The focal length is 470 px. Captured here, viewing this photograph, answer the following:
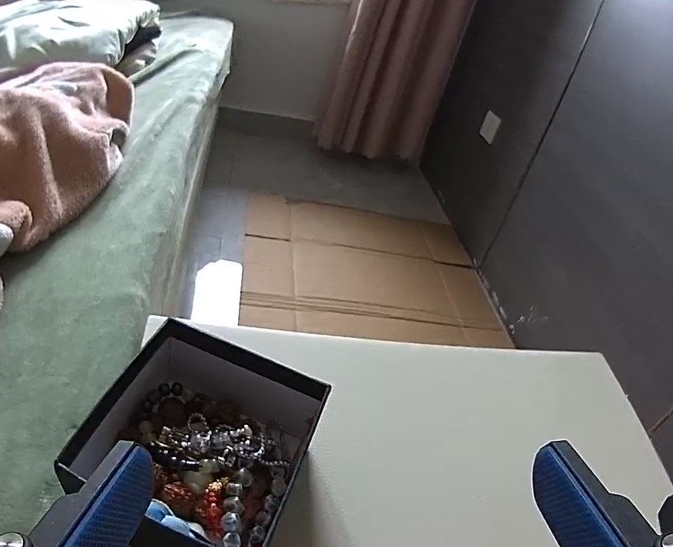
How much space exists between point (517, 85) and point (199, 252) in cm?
101.3

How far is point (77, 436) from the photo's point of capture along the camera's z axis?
187 millimetres

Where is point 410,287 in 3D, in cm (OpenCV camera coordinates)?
(19.4, 3.6, 123.1)

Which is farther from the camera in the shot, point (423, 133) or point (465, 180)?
point (423, 133)

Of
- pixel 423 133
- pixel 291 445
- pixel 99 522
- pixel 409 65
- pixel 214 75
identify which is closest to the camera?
pixel 99 522

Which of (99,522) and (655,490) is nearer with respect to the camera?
(99,522)

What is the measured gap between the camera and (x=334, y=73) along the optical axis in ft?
5.11

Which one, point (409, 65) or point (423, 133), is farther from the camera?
point (423, 133)

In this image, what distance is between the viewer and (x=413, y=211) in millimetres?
1571

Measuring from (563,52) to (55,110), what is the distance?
1161mm

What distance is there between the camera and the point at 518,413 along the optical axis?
1.158 feet

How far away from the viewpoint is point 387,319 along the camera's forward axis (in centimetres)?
110.7

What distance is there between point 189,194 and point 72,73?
34.3 cm

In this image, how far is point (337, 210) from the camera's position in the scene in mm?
1444

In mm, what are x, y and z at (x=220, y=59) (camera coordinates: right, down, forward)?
(-277, -518, 1023)

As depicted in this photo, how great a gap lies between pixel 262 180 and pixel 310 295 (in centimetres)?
54.9

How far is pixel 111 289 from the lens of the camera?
349mm

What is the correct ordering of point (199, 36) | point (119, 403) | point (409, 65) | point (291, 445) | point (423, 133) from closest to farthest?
point (119, 403)
point (291, 445)
point (199, 36)
point (409, 65)
point (423, 133)

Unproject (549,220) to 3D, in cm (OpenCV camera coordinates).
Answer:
(51.9, -13.8, 106.8)

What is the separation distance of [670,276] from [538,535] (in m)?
0.66

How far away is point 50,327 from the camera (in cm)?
29.9

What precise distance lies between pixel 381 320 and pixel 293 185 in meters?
0.62

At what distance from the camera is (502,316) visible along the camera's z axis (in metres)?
1.21
